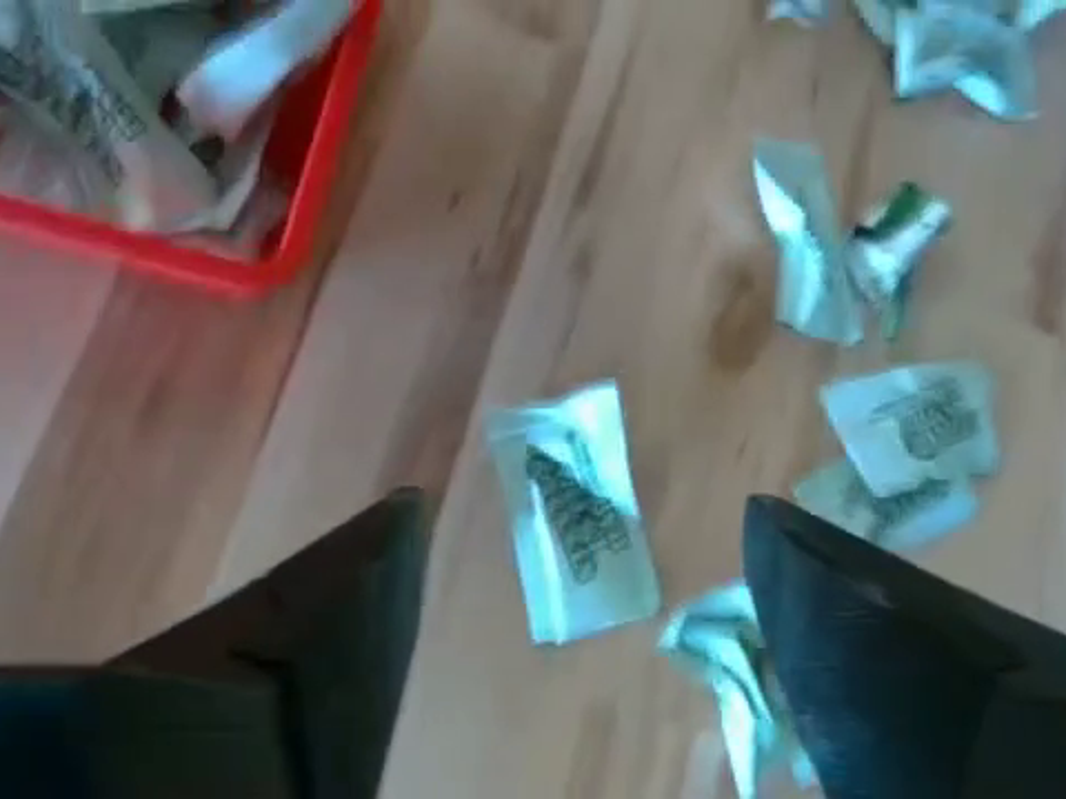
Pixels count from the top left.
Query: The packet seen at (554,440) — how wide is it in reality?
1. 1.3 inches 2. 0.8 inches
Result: 1.
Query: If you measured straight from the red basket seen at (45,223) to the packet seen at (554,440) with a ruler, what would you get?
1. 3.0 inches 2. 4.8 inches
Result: 2.
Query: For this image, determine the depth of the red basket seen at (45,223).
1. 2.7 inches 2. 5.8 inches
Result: 2.
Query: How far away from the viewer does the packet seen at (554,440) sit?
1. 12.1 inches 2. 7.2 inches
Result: 2.
